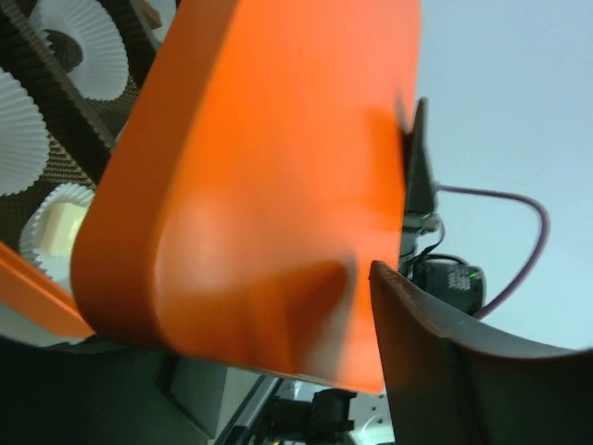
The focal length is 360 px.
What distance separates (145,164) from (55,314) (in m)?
0.206

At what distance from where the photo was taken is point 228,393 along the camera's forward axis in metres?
0.485

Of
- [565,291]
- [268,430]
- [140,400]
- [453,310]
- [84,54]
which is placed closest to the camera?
[140,400]

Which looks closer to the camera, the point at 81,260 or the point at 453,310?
the point at 81,260

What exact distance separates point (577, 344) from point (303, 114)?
2.887 ft

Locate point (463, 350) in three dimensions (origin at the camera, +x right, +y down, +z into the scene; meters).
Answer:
(0.028, 0.022, 0.061)

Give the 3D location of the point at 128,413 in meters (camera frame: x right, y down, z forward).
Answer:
(-0.030, 0.033, 0.062)

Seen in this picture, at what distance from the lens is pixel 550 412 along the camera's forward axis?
4.4 cm

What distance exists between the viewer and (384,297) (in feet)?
0.390

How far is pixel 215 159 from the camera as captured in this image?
0.074 metres

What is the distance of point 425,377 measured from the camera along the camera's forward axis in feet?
0.261

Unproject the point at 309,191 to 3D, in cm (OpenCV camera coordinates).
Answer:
(0.3, -1.0, 11.4)

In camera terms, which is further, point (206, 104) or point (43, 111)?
point (43, 111)

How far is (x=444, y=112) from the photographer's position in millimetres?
716

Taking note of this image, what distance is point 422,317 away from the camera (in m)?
0.087

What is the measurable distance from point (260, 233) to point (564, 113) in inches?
30.78

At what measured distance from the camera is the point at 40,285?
0.193 m

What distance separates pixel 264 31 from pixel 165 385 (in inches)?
3.38

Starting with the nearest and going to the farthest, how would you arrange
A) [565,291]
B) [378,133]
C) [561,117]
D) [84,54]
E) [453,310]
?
[453,310]
[378,133]
[84,54]
[561,117]
[565,291]

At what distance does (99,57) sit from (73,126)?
0.237ft

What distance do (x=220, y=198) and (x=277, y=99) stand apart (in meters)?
0.037

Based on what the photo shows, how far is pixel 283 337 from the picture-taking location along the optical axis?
99 millimetres

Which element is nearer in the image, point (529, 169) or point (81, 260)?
point (81, 260)
